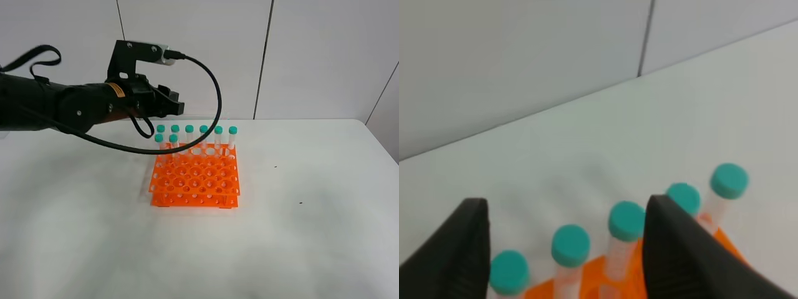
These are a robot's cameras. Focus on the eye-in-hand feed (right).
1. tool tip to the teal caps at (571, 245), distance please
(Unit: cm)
12.3 cm
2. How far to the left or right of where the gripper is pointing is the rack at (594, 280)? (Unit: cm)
right: 2.2 cm
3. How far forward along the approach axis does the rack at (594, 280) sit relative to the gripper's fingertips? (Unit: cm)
13.3 cm
